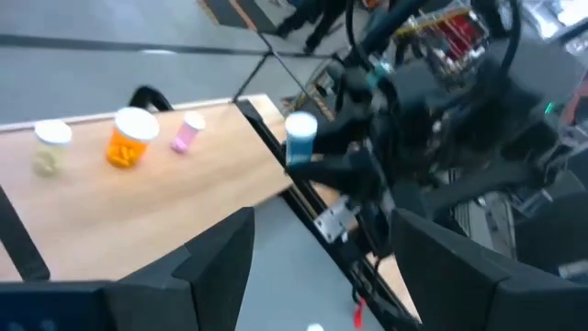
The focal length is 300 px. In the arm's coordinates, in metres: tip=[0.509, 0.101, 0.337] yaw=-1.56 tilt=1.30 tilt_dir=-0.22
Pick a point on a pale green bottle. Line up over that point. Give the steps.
Pale green bottle: at (50, 146)
Going straight down, the gripper lands: below the picture
Error right in the picture: about -0.136 m
Error up in the picture: about 0.151 m
Picture right, in the arm's axes = (cos(yaw), sin(yaw)) = (cos(-1.56), sin(-1.56)) = (0.011, -1.000)
Picture up, in the arm's axes = (-sin(yaw), cos(yaw)) = (1.000, 0.011)
Move = error right * picture right + error up * picture up = -0.136 * (0.011, -1.000) + 0.151 * (1.000, 0.011) = (0.150, 0.138) m
New position = tip + move = (0.509, 0.101) + (0.150, 0.138) = (0.659, 0.239) m
Distance to move = sqrt(0.150^2 + 0.138^2) = 0.204 m
Lined up before moving (within 0.02 m)? 0.204 >= 0.02, so no
